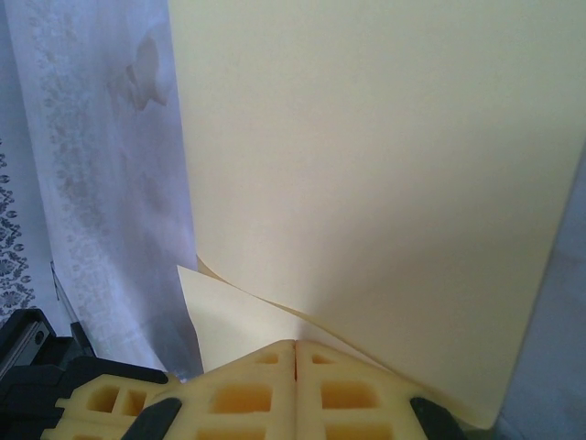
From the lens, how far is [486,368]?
0.059m

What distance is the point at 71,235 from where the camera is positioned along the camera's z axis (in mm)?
398

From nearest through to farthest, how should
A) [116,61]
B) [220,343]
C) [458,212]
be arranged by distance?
1. [458,212]
2. [220,343]
3. [116,61]

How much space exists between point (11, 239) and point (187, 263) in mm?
617

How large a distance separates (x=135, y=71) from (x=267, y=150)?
3.96 inches

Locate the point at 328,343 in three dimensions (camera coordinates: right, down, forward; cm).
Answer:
(0.9, 3.0, 8.9)

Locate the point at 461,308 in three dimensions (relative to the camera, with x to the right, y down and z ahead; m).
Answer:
(0.029, 0.014, 0.061)

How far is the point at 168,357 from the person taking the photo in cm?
19.6

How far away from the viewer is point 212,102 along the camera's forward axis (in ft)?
0.364

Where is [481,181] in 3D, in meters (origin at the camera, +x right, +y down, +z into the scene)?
(0.029, -0.007, 0.055)

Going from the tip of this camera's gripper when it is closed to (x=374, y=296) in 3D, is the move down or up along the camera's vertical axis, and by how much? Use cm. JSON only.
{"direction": "up", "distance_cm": 2.0}

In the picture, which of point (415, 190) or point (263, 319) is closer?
point (415, 190)

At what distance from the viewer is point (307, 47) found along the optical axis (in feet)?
0.253

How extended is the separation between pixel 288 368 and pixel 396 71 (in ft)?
0.200

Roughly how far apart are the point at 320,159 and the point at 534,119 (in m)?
0.041

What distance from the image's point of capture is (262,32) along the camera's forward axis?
8.7cm

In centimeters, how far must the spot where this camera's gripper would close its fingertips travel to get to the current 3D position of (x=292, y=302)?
1.5

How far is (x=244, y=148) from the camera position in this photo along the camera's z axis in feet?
0.335

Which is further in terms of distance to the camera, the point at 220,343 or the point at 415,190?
the point at 220,343

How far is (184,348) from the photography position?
0.173 m

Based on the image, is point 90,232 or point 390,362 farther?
point 90,232

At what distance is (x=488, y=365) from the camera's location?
0.059m

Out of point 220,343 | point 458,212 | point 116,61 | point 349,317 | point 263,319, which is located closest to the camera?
point 458,212

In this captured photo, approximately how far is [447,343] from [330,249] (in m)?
0.031

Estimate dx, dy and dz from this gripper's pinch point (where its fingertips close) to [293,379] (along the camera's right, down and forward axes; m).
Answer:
(-0.001, -0.005, -0.022)

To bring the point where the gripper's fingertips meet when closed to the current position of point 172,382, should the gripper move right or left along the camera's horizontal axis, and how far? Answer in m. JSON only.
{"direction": "left", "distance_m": 0.053}

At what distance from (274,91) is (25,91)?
1.896 feet
